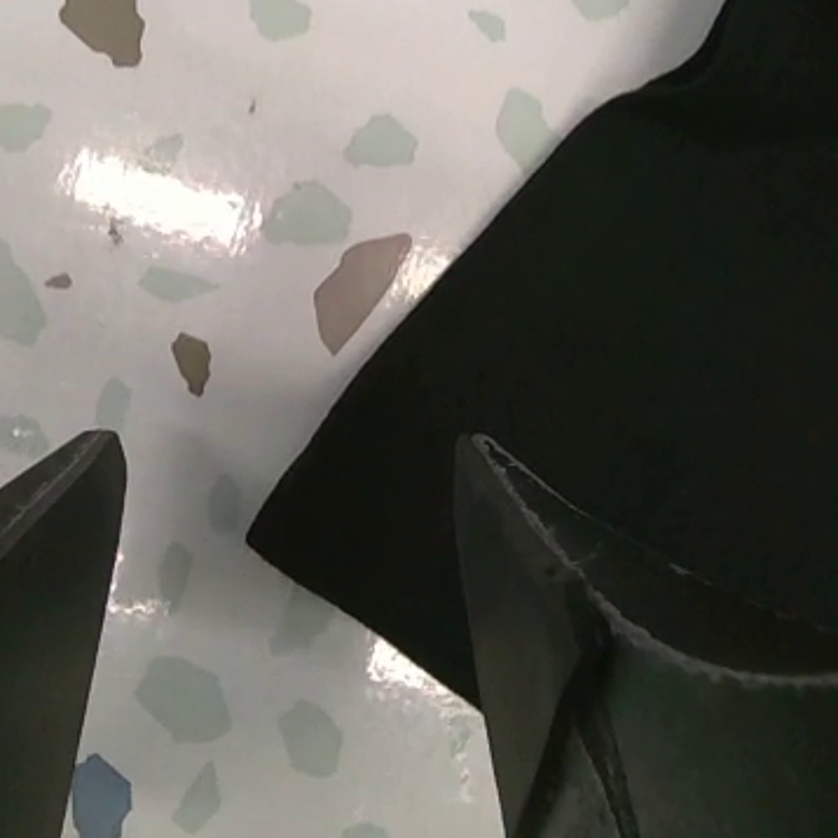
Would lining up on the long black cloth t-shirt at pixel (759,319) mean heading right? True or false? true
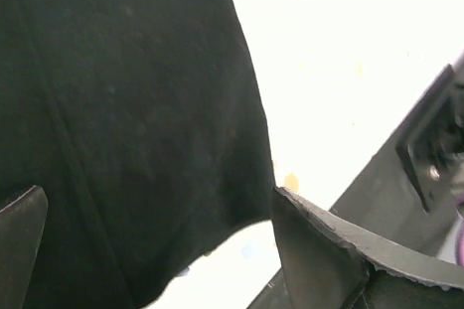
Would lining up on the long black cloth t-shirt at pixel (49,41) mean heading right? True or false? false
